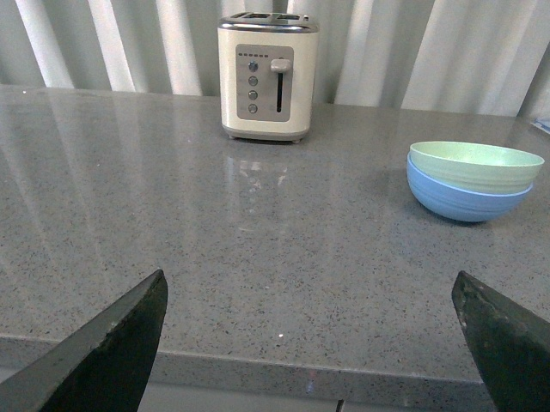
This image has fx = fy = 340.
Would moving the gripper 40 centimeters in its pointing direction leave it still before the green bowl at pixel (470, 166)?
no
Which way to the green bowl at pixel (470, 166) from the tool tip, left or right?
right
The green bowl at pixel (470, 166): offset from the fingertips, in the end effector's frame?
18.6 centimeters to the right; 6.2 centimeters down; 23.7 centimeters forward
